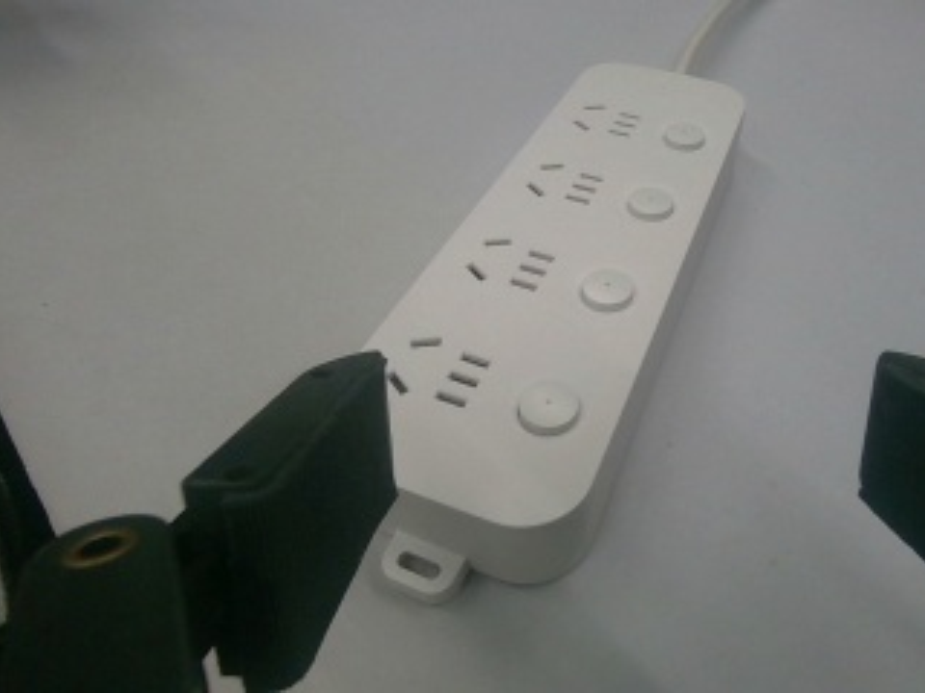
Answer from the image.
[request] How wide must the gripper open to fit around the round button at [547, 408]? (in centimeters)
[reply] 1.4cm
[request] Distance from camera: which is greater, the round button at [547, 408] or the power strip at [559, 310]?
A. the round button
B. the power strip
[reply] B
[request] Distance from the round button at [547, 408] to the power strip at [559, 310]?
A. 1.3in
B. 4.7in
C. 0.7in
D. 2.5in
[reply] A
